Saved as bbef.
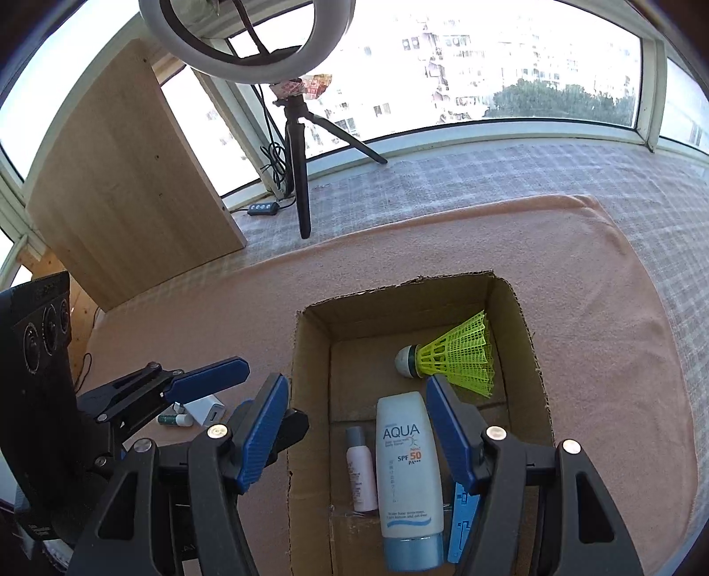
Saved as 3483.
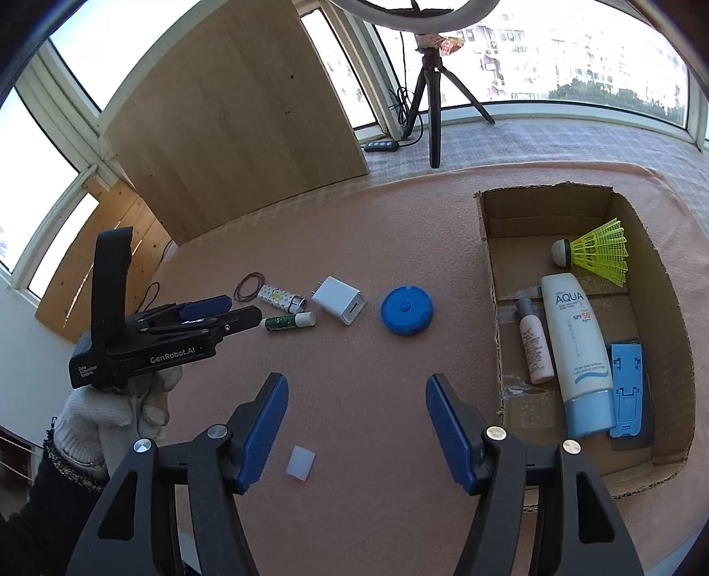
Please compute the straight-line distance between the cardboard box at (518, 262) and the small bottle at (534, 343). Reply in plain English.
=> 0.095 m
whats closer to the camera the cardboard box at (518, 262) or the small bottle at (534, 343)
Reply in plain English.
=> I'd say the small bottle.
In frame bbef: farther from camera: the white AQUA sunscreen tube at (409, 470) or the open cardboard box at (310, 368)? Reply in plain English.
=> That would be the open cardboard box.
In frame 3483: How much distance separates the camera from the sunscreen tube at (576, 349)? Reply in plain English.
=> Depth: 0.151 m.
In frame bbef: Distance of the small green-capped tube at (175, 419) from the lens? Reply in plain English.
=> Close to 0.266 m.
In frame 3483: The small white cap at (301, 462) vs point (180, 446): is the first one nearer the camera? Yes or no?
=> No
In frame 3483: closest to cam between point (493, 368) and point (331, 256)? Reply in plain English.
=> Point (493, 368) is nearer.
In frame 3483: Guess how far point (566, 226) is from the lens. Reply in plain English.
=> Depth: 0.217 m.
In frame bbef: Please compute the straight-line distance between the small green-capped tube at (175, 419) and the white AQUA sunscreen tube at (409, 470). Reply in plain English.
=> 0.283 m or so.
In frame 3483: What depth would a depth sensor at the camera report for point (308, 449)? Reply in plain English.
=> It's about 0.231 m away.
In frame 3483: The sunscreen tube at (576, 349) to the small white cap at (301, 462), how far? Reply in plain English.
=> I'd say 0.247 m.
